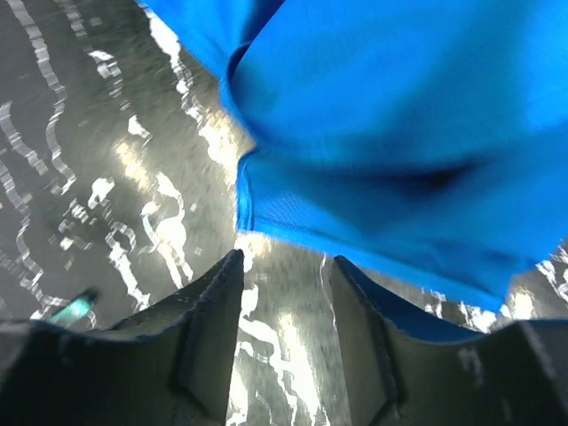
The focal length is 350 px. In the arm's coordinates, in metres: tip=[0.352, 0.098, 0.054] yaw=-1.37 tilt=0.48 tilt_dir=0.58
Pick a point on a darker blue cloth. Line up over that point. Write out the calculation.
Darker blue cloth: at (405, 120)
Going straight down, the gripper lands at: (297, 224)
Offset right in the picture ≈ 0.046 m
Offset up in the picture ≈ 0.057 m
Picture right, in the arm's axes = (cos(yaw), sin(yaw)) = (cos(-1.37), sin(-1.37)) = (0.199, -0.980)
Picture up, in the arm's axes = (-sin(yaw), cos(yaw)) = (0.980, 0.199)
Move = offset right · picture right + offset up · picture up = 0.046 · (0.199, -0.980) + 0.057 · (0.980, 0.199) = (0.065, -0.034) m
New position = tip + move = (0.352, 0.098) + (0.065, -0.034) = (0.417, 0.064) m
Distance to move = √(0.065² + (-0.034)²) = 0.073 m
Lined up to begin with (within 0.02 m)? 0.073 ≥ 0.02, so no
